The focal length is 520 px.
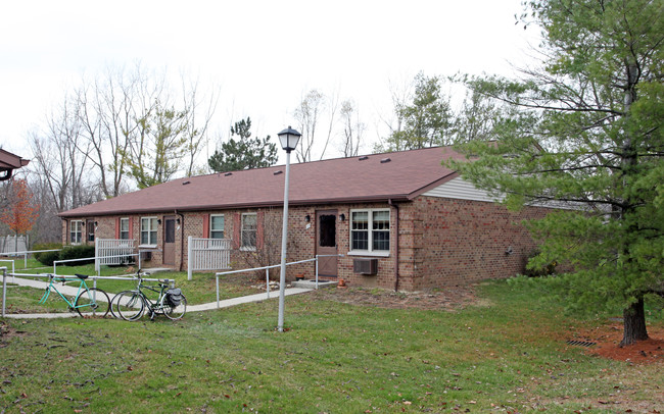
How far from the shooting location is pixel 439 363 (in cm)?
766

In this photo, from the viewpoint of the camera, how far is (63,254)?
2228 centimetres

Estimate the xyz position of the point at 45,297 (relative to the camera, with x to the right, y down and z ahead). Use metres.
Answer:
(-5.90, 1.86, 10.75)

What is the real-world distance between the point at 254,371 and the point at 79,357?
83.2 inches

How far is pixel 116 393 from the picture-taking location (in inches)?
209

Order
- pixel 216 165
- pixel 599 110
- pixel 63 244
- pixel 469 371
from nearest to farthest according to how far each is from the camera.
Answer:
pixel 469 371, pixel 599 110, pixel 63 244, pixel 216 165

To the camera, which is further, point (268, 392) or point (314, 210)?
point (314, 210)

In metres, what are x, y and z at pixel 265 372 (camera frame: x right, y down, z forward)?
(-0.82, 2.03, 6.39)

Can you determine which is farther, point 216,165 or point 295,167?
point 216,165

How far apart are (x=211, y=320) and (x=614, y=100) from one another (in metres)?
8.39

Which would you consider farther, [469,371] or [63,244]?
[63,244]

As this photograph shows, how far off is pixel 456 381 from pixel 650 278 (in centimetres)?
335

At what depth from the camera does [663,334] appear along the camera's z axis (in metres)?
9.76

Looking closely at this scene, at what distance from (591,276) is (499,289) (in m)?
6.82

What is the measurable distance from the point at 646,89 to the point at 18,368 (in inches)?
349

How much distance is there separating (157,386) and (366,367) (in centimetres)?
285

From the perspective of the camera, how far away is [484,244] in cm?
1655

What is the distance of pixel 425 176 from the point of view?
50.2 feet

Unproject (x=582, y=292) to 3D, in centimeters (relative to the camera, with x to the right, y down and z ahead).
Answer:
(390, 133, 812)

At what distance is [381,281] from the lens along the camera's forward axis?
14.5 m

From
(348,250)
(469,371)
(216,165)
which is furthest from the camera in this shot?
(216,165)

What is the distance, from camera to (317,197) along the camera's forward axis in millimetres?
16109

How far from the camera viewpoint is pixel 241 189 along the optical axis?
2125 centimetres
